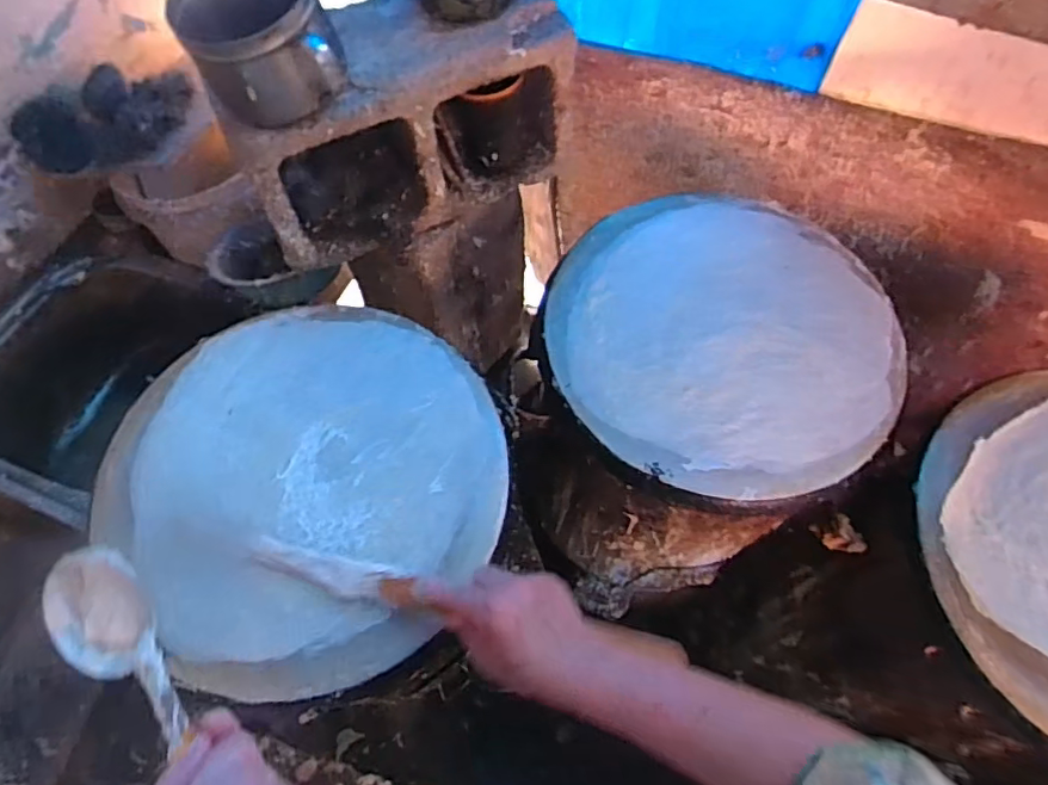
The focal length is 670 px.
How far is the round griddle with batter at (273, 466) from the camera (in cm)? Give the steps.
Opposite edges: (91, 503), (507, 503)
Actual size ≈ 38.7 cm
Apparent size = 507 − 91 = 416 px
Depth = focal length × actual size / apparent size = 670 × 38.7 / 416 = 62.3 cm
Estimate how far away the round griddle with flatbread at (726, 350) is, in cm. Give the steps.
Opposite edges: (544, 347), (905, 347)
Actual size ≈ 38.5 cm
Apparent size = 905 − 544 = 361 px
Depth = focal length × actual size / apparent size = 670 × 38.5 / 361 = 71.5 cm
